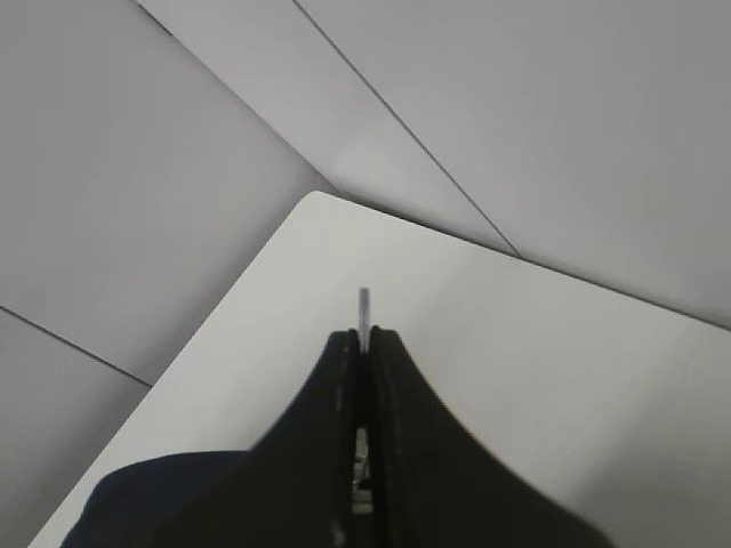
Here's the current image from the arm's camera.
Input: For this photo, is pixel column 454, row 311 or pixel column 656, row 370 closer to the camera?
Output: Pixel column 656, row 370
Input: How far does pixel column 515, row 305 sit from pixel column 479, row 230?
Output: 7.4 cm
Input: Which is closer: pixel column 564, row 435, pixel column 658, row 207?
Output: Pixel column 658, row 207
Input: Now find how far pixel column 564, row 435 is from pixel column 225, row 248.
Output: 56.0 cm
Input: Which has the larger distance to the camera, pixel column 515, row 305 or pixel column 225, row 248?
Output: Pixel column 225, row 248
